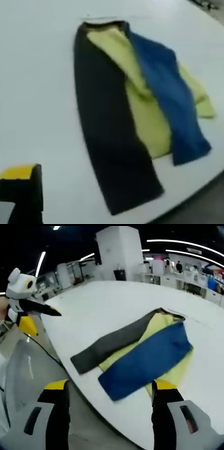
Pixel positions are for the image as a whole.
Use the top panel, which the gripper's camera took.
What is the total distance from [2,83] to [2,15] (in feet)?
1.290

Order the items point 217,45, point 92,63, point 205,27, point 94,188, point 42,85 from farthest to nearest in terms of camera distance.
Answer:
point 205,27 → point 217,45 → point 92,63 → point 42,85 → point 94,188

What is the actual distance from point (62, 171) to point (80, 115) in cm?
10.4

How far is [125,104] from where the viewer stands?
33.5cm

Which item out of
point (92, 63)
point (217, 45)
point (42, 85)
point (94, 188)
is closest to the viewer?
point (94, 188)

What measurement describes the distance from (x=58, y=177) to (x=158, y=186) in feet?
0.493

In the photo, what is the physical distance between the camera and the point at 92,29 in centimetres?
47.6

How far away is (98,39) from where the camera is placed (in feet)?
1.421

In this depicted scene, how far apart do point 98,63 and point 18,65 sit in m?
0.198

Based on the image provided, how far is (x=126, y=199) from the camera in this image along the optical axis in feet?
0.795

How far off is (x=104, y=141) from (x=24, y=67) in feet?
0.849

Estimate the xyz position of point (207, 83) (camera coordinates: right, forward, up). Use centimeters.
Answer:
(25.0, 42.2, 7.2)

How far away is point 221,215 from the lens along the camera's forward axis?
23.1 centimetres

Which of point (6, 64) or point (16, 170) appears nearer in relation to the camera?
point (16, 170)

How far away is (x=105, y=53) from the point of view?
40.6cm

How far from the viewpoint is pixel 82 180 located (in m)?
0.255

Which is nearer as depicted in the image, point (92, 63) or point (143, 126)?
point (143, 126)

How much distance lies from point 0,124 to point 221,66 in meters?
0.616

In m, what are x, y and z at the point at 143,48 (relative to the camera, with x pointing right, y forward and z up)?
(0.076, 0.431, 0.162)

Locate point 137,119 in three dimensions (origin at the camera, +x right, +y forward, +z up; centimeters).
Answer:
(4.6, 32.9, -1.3)

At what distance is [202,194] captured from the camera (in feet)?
0.869

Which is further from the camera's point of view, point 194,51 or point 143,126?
point 194,51

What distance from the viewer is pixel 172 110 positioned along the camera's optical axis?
12.25 inches
